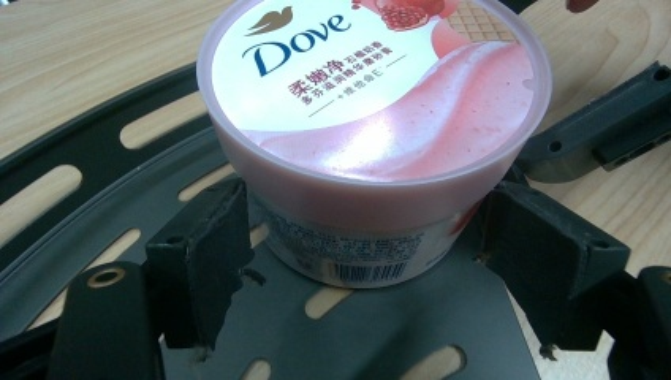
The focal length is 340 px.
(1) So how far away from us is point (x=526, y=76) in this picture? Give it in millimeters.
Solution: It's 83 millimeters away.
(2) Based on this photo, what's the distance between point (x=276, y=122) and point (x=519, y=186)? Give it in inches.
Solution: 2.4 inches
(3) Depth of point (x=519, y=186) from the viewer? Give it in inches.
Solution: It's roughly 3.4 inches from the lens.
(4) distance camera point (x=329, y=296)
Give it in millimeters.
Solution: About 130 millimeters.
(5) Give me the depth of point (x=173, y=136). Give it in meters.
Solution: The depth is 0.171 meters.
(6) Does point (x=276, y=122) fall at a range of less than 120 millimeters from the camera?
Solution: yes
